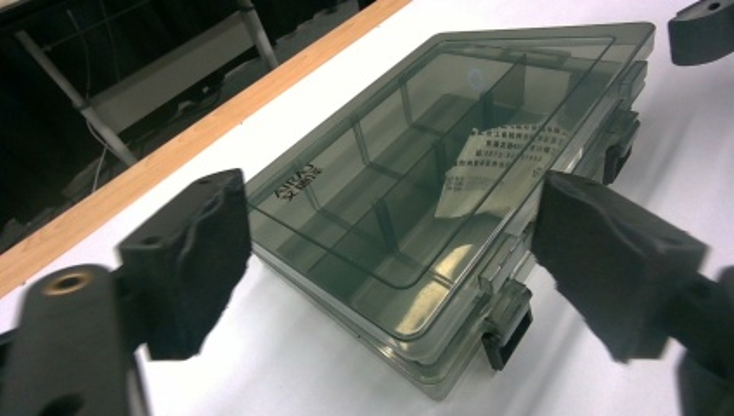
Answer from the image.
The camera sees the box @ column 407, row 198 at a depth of 194 mm.
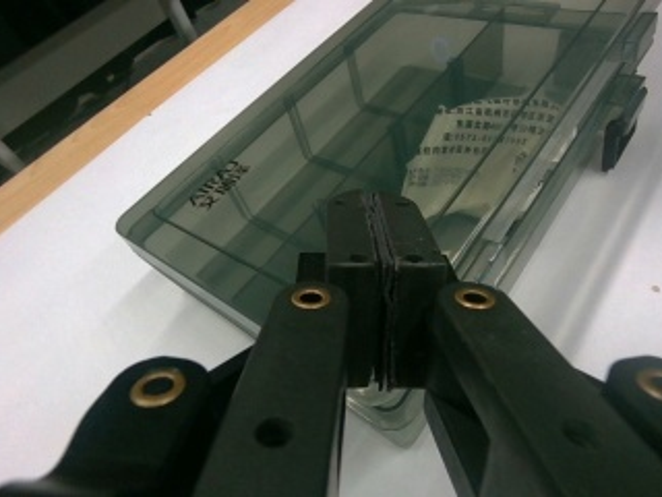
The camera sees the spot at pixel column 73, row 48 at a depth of 1450 mm.
